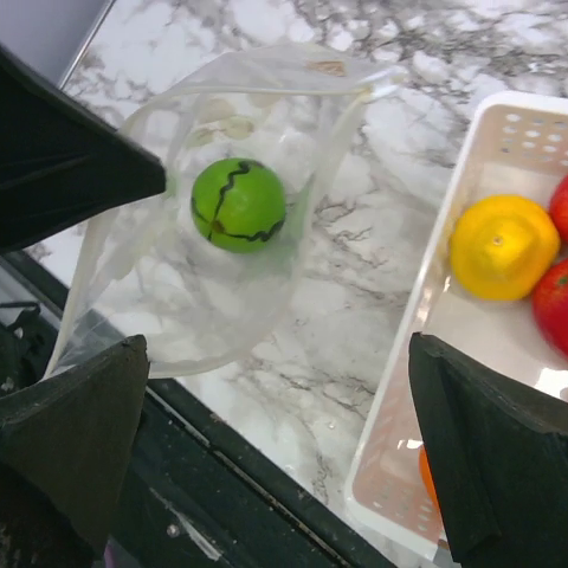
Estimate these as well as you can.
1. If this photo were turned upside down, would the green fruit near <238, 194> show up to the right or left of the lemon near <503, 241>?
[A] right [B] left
A
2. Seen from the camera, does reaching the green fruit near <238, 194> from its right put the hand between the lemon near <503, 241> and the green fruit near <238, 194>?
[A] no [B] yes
B
